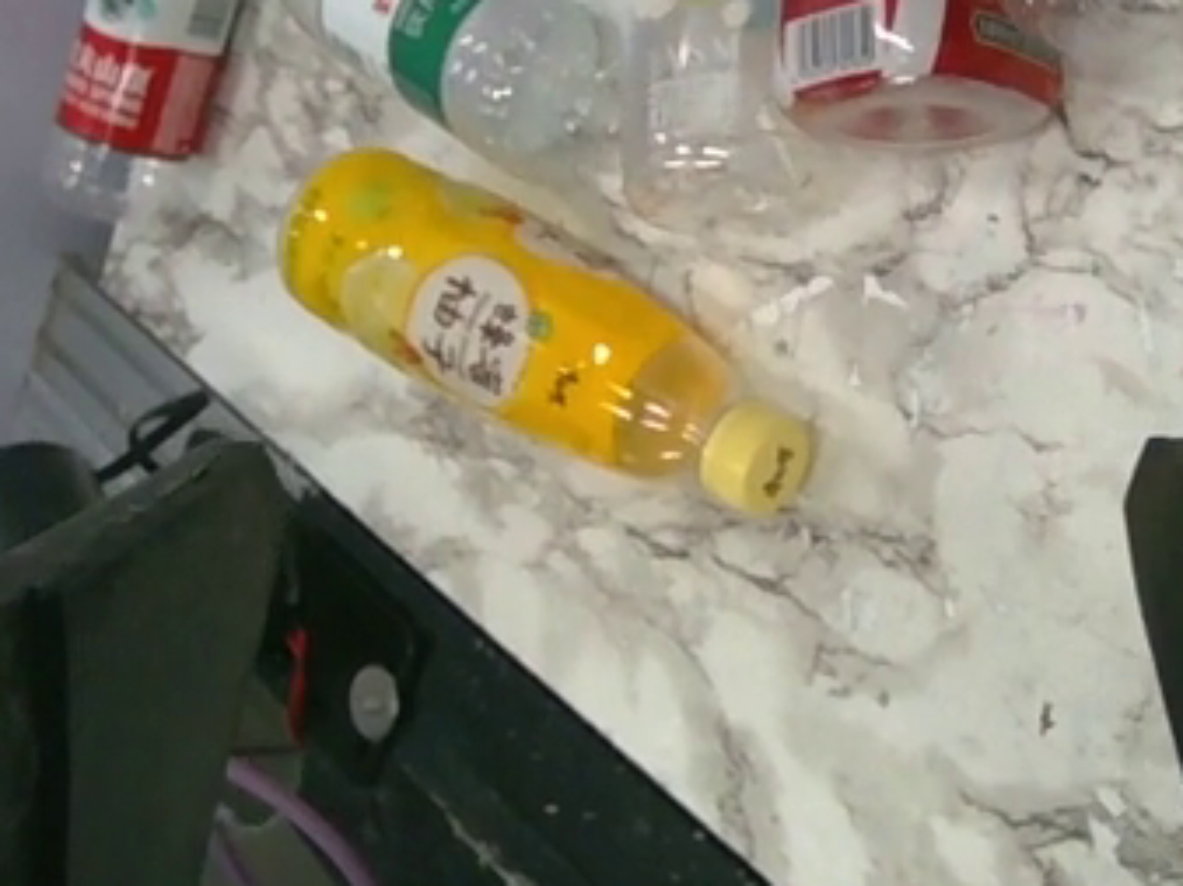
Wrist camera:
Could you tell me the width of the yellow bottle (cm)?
My estimate is 5.6 cm.
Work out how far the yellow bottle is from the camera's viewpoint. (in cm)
Its depth is about 49.7 cm.
